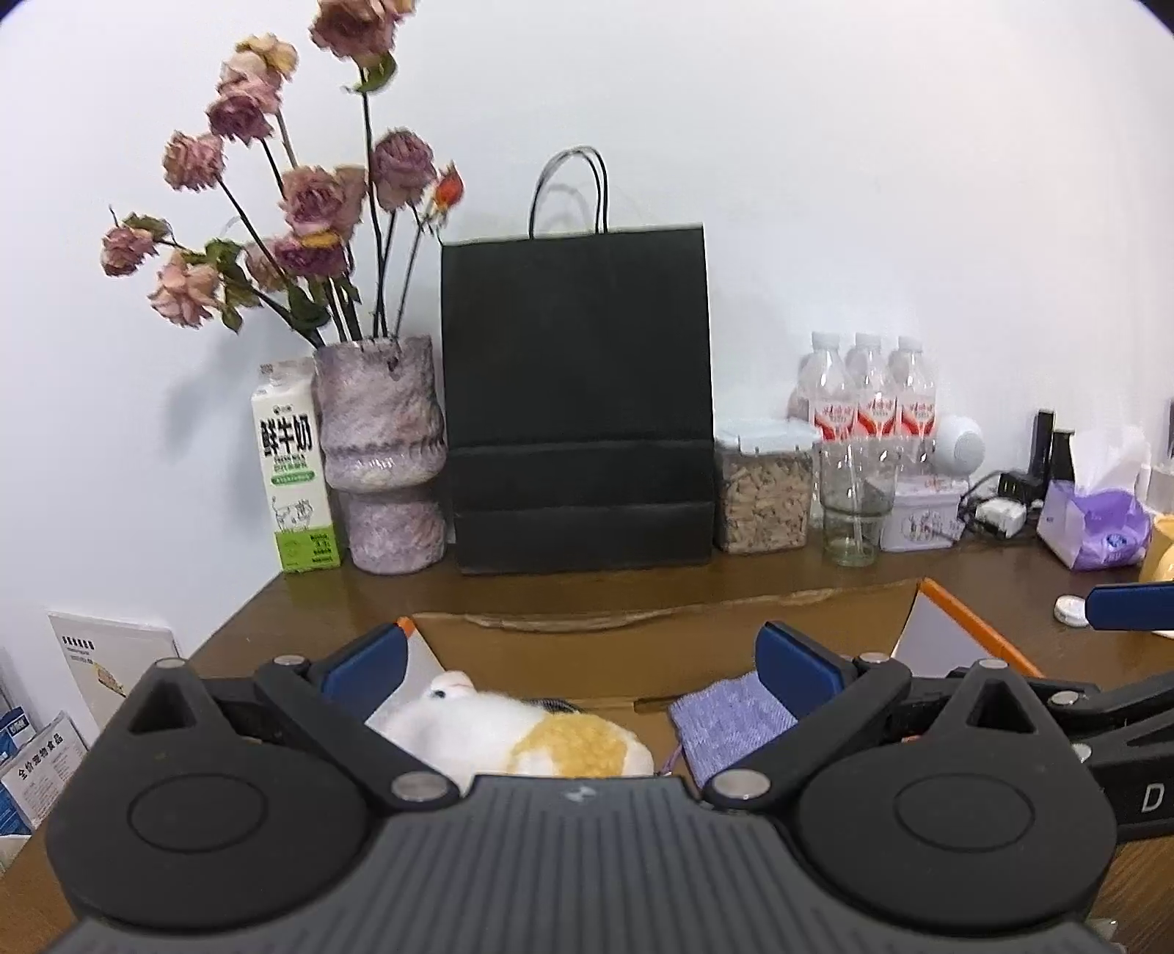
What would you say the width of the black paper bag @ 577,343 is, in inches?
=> 10
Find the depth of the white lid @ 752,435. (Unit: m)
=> 0.51
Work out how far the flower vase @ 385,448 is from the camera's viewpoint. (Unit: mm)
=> 501
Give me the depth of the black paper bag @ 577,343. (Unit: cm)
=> 49
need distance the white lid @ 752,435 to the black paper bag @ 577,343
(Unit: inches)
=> 7
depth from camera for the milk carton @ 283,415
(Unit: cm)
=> 52
